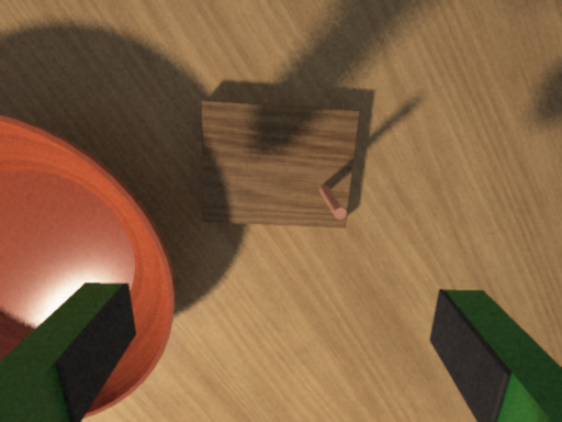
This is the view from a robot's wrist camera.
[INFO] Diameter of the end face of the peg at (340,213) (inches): 0.2
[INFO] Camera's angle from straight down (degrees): 18
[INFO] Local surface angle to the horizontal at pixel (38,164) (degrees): 38
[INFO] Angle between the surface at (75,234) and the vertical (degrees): 90
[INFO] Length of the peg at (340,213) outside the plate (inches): 1.6
